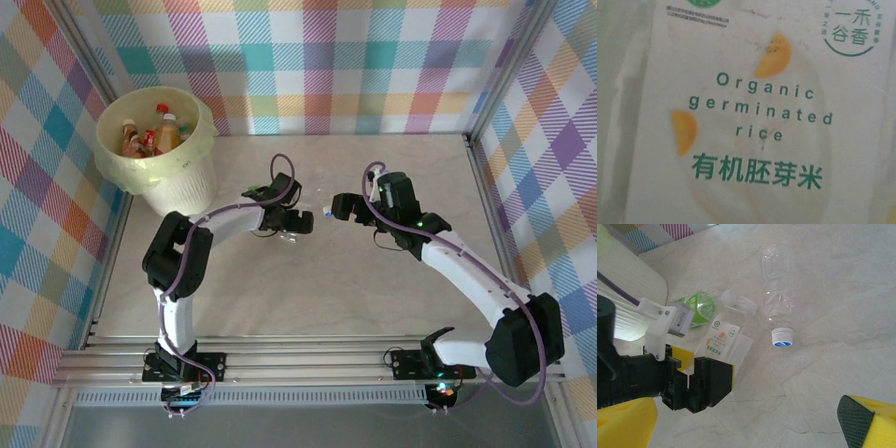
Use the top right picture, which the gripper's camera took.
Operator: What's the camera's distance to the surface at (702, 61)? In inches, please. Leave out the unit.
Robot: 2.8
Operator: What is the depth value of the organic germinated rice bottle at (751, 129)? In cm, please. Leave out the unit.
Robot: 7.3
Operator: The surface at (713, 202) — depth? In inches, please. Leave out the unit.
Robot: 2.8
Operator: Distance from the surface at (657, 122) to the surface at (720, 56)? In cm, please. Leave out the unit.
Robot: 2.1
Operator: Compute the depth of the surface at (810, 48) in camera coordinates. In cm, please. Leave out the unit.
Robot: 7.6
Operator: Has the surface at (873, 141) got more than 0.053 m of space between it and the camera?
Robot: Yes.
